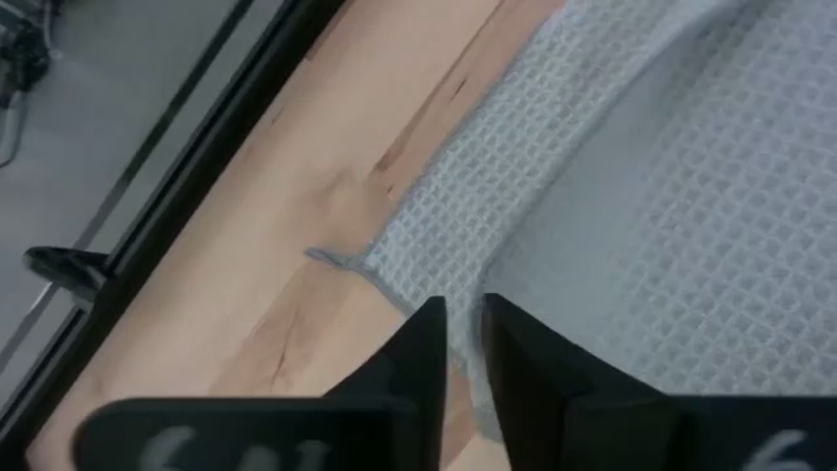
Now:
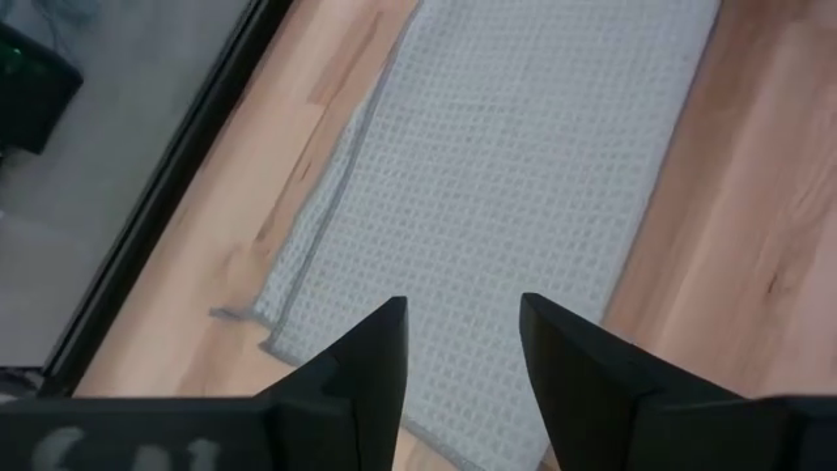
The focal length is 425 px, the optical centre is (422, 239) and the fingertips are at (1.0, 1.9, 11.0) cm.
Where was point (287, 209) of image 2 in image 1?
[426, 136]
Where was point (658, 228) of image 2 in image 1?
out of view
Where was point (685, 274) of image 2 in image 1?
out of view
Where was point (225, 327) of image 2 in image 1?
[324, 272]
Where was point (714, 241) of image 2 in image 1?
out of view
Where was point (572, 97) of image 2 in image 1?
out of view
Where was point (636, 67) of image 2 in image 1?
out of view
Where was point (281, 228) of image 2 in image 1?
[416, 160]
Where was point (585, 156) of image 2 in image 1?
out of view
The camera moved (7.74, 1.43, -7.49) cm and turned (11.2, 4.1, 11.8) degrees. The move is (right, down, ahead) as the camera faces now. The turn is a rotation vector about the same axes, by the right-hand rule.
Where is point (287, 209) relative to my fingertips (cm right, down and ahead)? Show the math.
Match in image 1: (426, 136)
Lens distortion: small
Corrected for the turn = (426, 136) rotated by (-11.2, -4.1, -11.8) degrees = (384, 225)
Disparity in x = 384 - 287 = 97 px
Pixels from centre = 384 - 422 = -38 px
Depth = (focal length * move right - pixels from centre * move ahead) / disparity = (425 * 7.74 - (-38) * (-7.49)) / 97 = (3289.5 - 284.62) / 97 = 3004.88 / 97 = 31.0 cm
Right of the camera = (x - centre x) * depth / focal length = (287 - 422) * 31.0 / 425 = -9.8 cm
Down from the camera = (y - centre y) * depth / focal length = (209 - 239) * 31.0 / 425 = -2.2 cm
From the fingertips = (right, down, depth) - fingertips = (-9.8, -2.2, 31.0) - (1.0, 1.9, 11.0) = (-10.8, -4.1, 20.0) cm
Would closing now pinch that exact spot? no
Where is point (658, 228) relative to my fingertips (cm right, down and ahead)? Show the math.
Match in image 1: out of view, so can't triangulate
Depth: about 21.7 cm
Right of the camera: about 12.2 cm
Down from the camera: about -0.6 cm
From the fingertips = (right, down, depth) - fingertips = (12.2, -0.6, 21.7) - (1.0, 1.9, 11.0) = (11.2, -2.5, 10.7) cm
Would closing now pinch that exact spot? no
